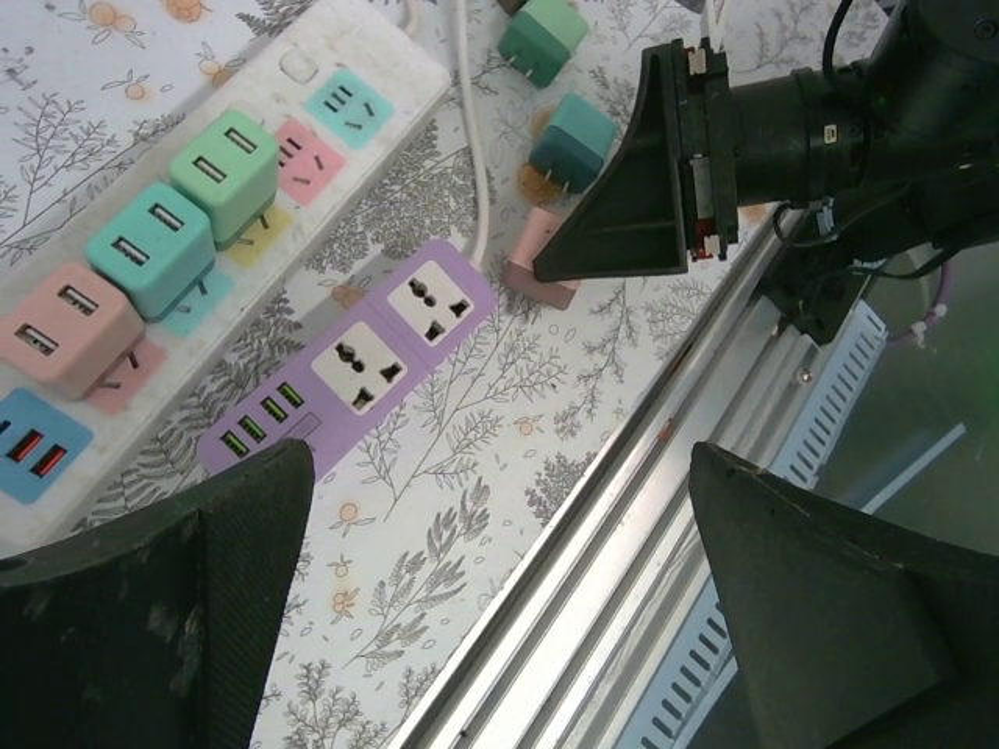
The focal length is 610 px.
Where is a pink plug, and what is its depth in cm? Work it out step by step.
Pixel: (64, 331)
Opposite edges: (30, 294), (107, 371)
Apparent span = sqrt((107 - 30)**2 + (371 - 294)**2) = 109 px
Real span ~ 3.8 cm
Depth = focal length * real span / apparent span = 610 * 3.8 / 109 = 21.3 cm
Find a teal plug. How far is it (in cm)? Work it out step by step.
Pixel: (149, 248)
Opposite edges: (120, 286), (198, 207)
Apparent span = sqrt((198 - 120)**2 + (286 - 207)**2) = 111 px
Real span ~ 4.0 cm
Depth = focal length * real span / apparent span = 610 * 4.0 / 111 = 22.0 cm
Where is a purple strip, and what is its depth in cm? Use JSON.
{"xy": [367, 359], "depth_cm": 28.9}
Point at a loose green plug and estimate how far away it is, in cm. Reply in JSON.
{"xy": [542, 36], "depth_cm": 37.0}
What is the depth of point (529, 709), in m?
0.318
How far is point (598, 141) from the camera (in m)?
0.370
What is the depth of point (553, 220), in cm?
34.8
